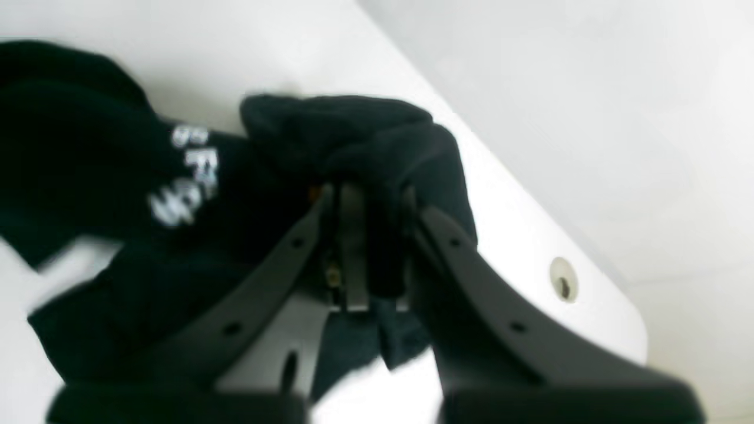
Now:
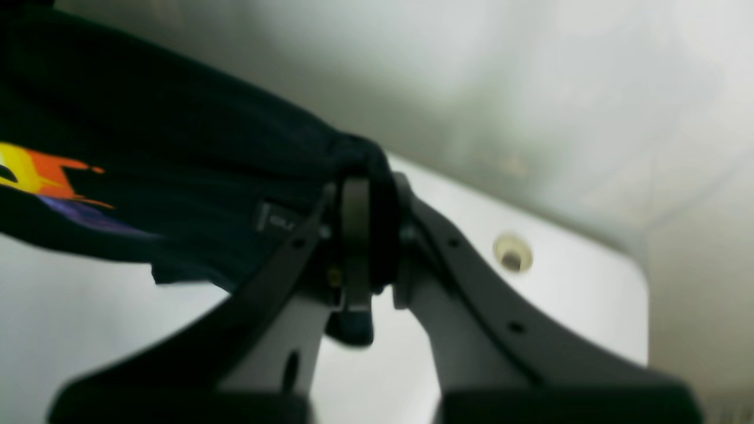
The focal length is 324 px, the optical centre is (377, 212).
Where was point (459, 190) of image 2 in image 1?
[526, 194]
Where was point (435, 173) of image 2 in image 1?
[507, 167]
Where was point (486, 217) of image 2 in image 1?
[544, 232]
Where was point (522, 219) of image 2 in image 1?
[569, 244]
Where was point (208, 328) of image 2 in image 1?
on the gripper
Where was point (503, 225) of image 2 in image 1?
[555, 245]
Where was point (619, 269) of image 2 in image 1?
[625, 315]
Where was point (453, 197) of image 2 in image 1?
[521, 200]
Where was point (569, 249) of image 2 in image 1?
[597, 285]
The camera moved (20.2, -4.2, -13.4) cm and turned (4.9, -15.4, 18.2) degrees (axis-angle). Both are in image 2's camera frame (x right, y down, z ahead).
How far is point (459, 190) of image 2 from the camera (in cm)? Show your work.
In image 1: (526, 194)
Lens distortion: small
Without the rotation = (526, 194) rotated by (-4.9, 15.4, -18.2) degrees = (634, 152)
Disparity in x = 634 - 459 = 175 px
Pixels from centre = 634 - 377 = 257 px
Depth = (focal length × move right - pixels from centre × move ahead) / disparity = (324 × 20.2 - 257 × (-13.4)) / 175 = (6544.8 - (-3443.8)) / 175 = 9988.6 / 175 = 57.1 cm
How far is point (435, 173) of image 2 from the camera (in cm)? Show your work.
In image 1: (507, 167)
Lens distortion: small
Without the rotation = (507, 167) rotated by (-4.9, 15.4, -18.2) degrees = (598, 131)
Disparity in x = 598 - 435 = 163 px
Pixels from centre = 598 - 377 = 221 px
Depth = (focal length × move right - pixels from centre × move ahead) / disparity = (324 × 20.2 - 221 × (-13.4)) / 163 = (6544.8 - (-2961.4)) / 163 = 9506.2 / 163 = 58.3 cm
